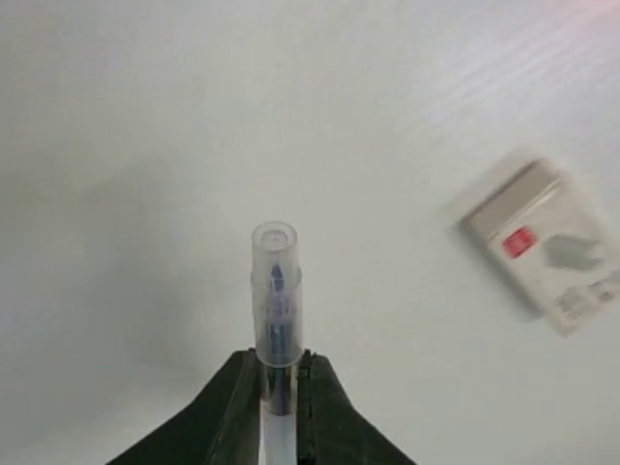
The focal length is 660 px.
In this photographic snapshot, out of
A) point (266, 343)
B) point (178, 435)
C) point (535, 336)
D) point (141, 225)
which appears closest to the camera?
point (178, 435)

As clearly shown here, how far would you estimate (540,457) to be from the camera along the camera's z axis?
27.4 centimetres

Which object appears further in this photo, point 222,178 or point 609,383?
point 609,383

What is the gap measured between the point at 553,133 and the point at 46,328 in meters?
0.169

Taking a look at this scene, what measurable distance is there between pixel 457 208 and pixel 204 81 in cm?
8.8

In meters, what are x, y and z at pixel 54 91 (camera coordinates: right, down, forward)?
(-0.067, -0.037, 0.174)

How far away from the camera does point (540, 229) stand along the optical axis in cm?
20.3

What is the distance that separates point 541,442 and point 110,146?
0.208 meters

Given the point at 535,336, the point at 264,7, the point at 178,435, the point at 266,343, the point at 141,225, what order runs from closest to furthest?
the point at 178,435 < the point at 266,343 < the point at 264,7 < the point at 141,225 < the point at 535,336

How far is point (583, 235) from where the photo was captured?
20.7 centimetres

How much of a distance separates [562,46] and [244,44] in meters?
0.089

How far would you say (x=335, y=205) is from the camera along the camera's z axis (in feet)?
0.666

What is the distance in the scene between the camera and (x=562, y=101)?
0.198m

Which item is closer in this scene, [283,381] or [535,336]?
[283,381]

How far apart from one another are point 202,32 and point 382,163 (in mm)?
63

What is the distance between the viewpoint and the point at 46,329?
0.680 ft

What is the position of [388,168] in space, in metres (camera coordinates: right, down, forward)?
(0.024, -0.019, 0.200)

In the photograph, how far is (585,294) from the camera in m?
0.218

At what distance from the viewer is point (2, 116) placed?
175mm

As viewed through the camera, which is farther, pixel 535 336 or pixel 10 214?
pixel 535 336

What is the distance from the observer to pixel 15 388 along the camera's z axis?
216mm

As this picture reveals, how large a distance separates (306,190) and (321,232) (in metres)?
0.015

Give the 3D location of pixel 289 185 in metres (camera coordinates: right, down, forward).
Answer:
(-0.006, -0.014, 0.197)
